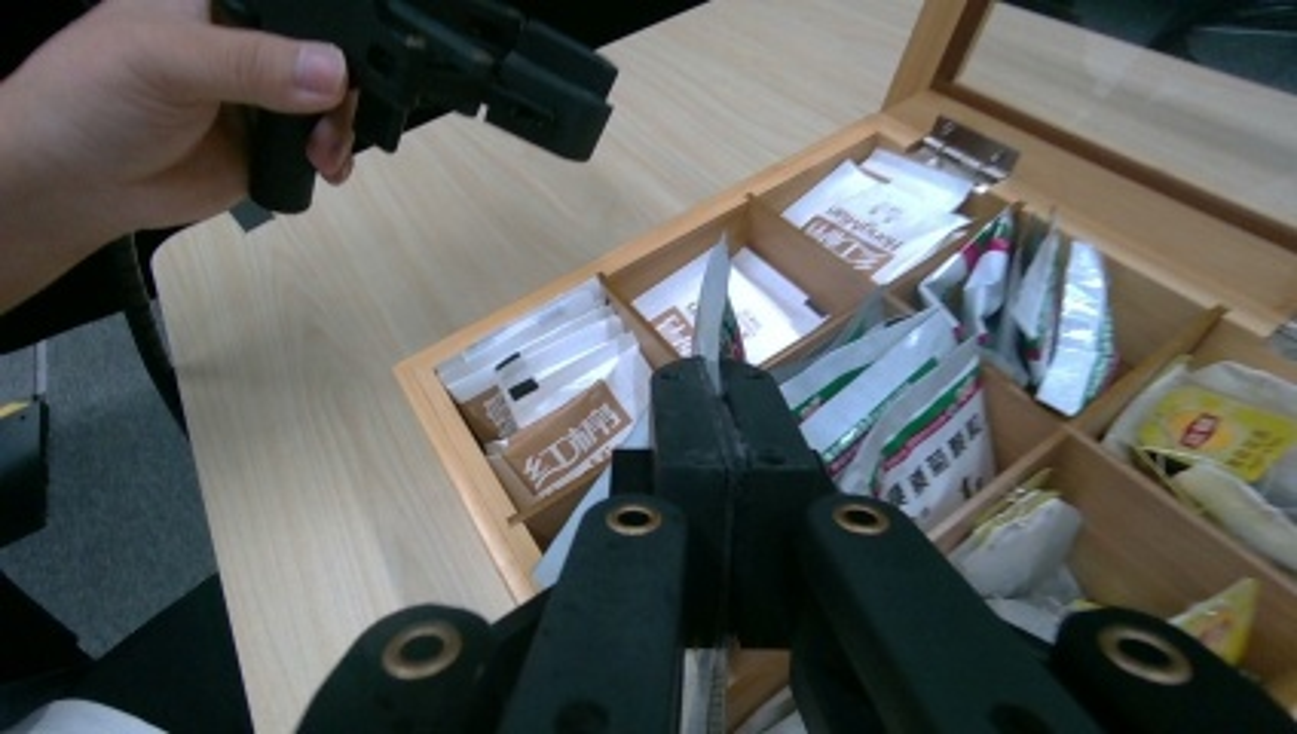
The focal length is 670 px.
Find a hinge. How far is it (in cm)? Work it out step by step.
Location: (962, 148)
Edge pixels: (930, 133), (1012, 174)
Span in the image = √((1012 - 930)² + (174 - 133)²) = 92 px
Actual span ≈ 3.7 cm
Depth = focal length · actual span / span in the image = 670 · 3.7 / 92 = 26.9 cm
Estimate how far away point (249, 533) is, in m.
0.281
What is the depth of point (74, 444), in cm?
116.3
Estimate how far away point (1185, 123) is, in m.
0.376
